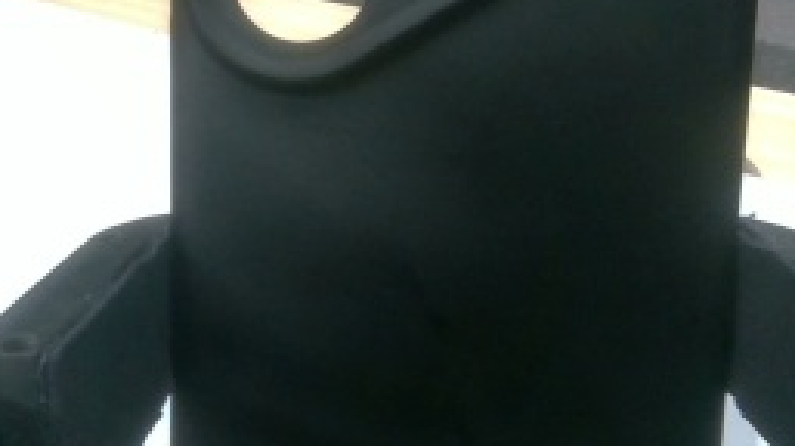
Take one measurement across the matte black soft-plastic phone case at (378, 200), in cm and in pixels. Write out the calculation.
True size ≈ 6.7 cm
Endpoints: (176, 199), (736, 202)
Size in the image = √((736 - 176)² + (202 - 199)²) = 560 px
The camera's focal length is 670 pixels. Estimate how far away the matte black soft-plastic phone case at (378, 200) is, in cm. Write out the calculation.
Distance = focal length × true size / size in the image = 670 × 6.7 / 560 = 8.0 cm
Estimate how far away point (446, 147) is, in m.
0.077
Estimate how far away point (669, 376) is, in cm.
8.2
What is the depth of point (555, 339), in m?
0.081
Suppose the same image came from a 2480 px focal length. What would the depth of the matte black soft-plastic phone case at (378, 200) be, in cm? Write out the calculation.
Distance = focal length × true size / size in the image = 2480 × 6.7 / 560 = 29.7 cm
